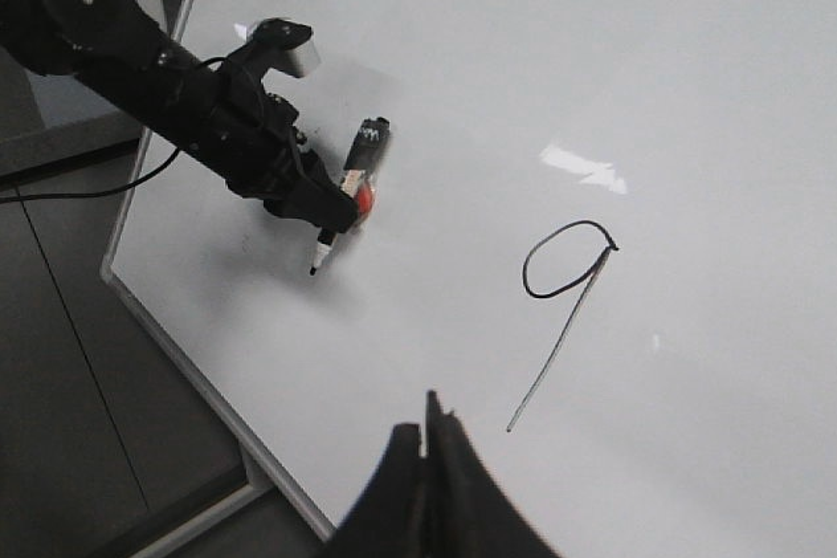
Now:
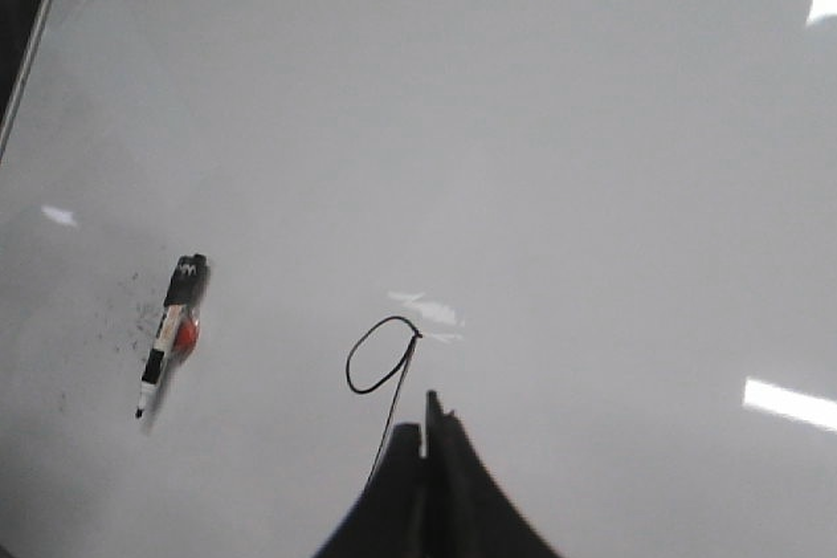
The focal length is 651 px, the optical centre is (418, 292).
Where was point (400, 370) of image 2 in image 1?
[585, 282]
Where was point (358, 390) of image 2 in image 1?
[534, 293]
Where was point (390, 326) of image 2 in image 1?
[579, 231]
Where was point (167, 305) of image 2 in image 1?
[347, 169]
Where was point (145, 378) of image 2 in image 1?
[320, 238]
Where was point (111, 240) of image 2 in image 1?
[298, 87]
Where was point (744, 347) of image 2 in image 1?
out of view
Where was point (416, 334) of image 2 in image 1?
[610, 245]
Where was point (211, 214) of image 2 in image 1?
[399, 71]
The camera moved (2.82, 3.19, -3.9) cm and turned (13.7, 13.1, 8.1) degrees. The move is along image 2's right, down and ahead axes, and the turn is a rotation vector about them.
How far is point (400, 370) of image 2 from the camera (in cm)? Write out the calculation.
Same point in image 1: (585, 282)
Lens distortion: small
Corrected for the turn = (585, 282) rotated by (-13.7, -13.1, -8.1) degrees = (442, 425)
Parallax in y = 425 − 370 = 55 px
Pixels from centre = 425 − 292 = 133 px
Depth = (focal length × move down − pixels from centre × move ahead) / parallax = (651 × 3.19 − 133 × (-3.9)) / 55 = (2076.69 − (-518.7)) / 55 = 2595.39 / 55 = 47.2 cm
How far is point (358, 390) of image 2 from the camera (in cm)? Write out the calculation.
Same point in image 1: (534, 293)
Lens distortion: small
Corrected for the turn = (534, 293) rotated by (-13.7, -13.1, -8.1) degrees = (395, 445)
Parallax in y = 445 − 390 = 55 px
Pixels from centre = 445 − 292 = 153 px
Depth = (focal length × move down − pixels from centre × move ahead) / parallax = (651 × 3.19 − 153 × (-3.9)) / 55 = (2076.69 − (-596.7)) / 55 = 2673.39 / 55 = 48.6 cm
